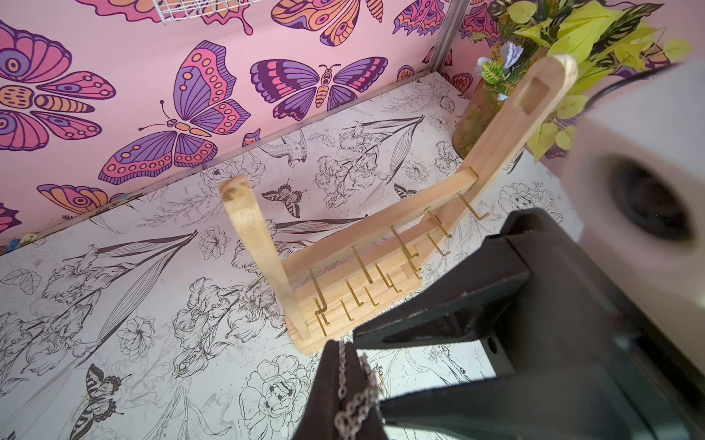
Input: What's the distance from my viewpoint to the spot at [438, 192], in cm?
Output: 23.0
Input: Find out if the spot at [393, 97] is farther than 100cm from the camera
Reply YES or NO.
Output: NO.
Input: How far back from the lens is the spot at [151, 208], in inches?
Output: 19.4
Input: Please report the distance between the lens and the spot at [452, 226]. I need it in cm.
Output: 29.8
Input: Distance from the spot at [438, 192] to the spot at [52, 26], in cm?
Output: 48.3
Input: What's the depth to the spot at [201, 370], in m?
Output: 0.382
